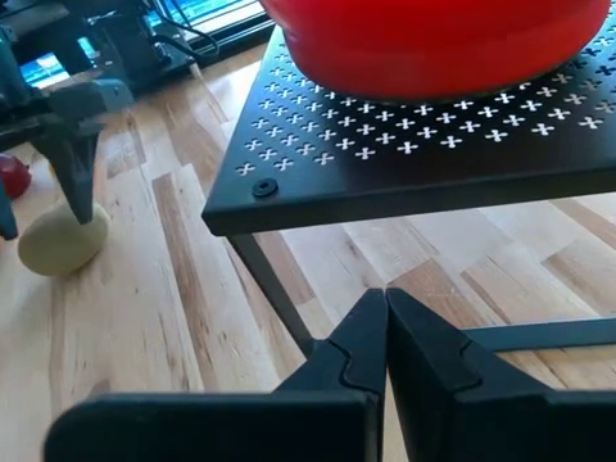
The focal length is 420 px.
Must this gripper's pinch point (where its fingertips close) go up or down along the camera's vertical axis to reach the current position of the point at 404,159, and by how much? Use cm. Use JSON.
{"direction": "up", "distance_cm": 4.4}

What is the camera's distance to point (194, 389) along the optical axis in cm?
26.4

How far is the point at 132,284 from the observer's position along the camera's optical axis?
0.345 metres

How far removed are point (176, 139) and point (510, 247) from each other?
14.83 inches

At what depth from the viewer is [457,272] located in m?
0.265

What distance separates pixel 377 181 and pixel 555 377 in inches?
6.08

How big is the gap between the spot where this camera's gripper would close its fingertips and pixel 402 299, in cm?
1.3

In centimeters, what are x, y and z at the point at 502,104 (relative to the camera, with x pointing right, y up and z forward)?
(7.5, 4.9, 15.2)

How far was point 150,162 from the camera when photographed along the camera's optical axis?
0.466m

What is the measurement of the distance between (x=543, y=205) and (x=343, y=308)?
0.161 m

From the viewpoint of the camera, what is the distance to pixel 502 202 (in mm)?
135

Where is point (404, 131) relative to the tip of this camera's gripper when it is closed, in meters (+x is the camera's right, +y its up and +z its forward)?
(0.016, 0.057, 0.051)

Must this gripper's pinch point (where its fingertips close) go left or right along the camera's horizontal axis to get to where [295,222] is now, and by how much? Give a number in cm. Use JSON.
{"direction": "left", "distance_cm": 2.6}

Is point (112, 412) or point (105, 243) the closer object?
point (112, 412)

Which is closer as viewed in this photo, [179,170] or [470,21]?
[470,21]

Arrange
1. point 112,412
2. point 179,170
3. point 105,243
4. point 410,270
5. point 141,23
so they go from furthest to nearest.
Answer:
point 141,23 → point 179,170 → point 105,243 → point 410,270 → point 112,412

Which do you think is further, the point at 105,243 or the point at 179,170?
the point at 179,170

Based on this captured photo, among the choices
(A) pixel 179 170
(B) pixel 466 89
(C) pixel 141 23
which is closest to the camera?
(B) pixel 466 89

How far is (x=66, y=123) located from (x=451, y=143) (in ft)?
0.901

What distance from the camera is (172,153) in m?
0.466

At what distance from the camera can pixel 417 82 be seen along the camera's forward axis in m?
0.145

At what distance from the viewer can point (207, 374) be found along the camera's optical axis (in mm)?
269

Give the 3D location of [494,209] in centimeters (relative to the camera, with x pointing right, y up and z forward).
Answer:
(13.7, 1.6, 29.1)

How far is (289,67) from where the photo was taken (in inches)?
8.73

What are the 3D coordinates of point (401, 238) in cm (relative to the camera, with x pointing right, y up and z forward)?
(6.8, -0.5, 29.8)

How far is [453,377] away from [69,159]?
1.092ft

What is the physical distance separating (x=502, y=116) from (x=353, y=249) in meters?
0.169
